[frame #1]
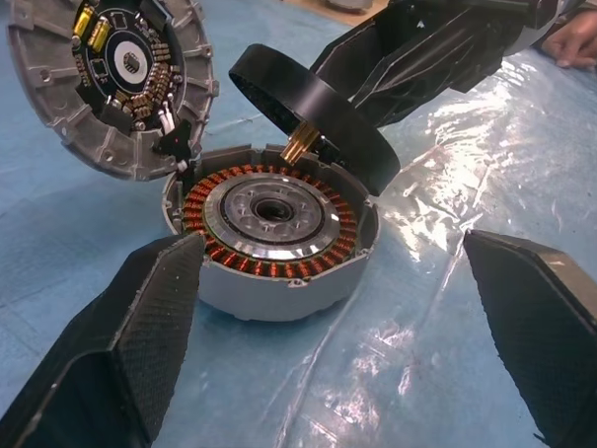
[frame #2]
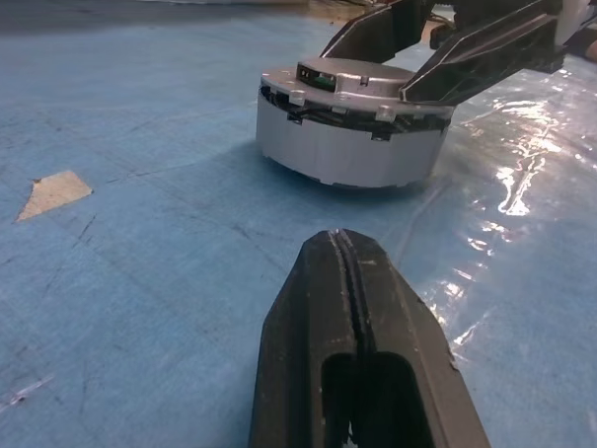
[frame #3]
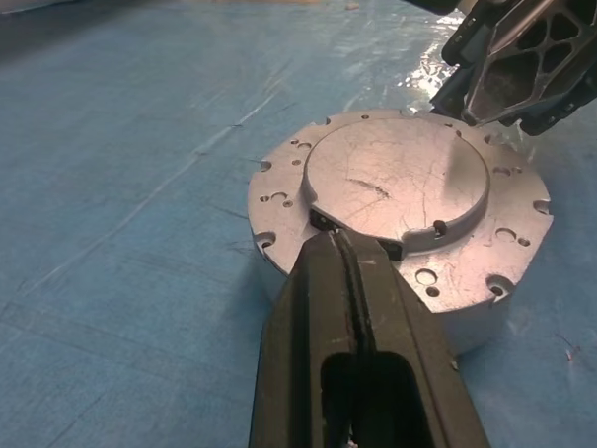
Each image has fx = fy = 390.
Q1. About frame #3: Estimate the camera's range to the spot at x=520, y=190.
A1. 126 mm

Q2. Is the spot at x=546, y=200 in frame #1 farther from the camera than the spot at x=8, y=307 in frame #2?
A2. yes

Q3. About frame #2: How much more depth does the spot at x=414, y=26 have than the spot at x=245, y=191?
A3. 40 mm

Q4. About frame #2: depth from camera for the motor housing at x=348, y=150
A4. 158 mm

